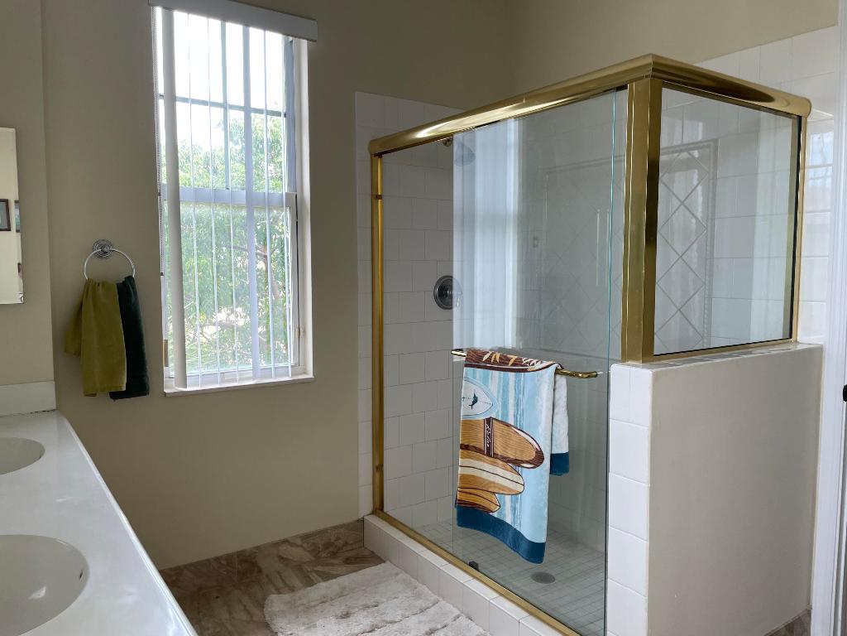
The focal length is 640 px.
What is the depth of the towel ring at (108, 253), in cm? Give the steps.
Edges: (82, 267), (135, 267)
Actual span ≈ 19.4 cm
Span in the image = 135 − 82 = 53 px
Depth = focal length × actual span ÷ span in the image = 640 × 19.4 ÷ 53 = 234.3 cm
